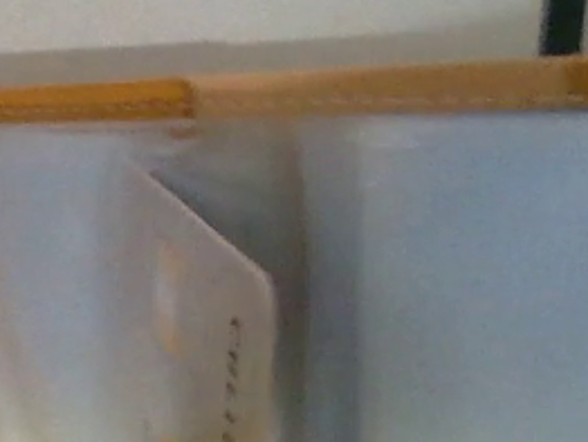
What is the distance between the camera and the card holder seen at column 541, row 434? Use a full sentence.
The camera is 8.3cm from the card holder seen at column 541, row 434.
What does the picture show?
A blurry close-up of a pale card tilted in a clear plastic sleeve with a stitched tan and orange edge.
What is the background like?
It is a plain, pale off-white or grey surface, seen along the top.
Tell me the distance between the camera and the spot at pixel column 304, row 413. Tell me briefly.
10.0cm from the camera.
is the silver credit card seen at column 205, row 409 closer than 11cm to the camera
yes
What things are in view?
A pale card with dark lettering, a clear plastic holder with stitched orange-tan trim, and a dark strip at the top right.
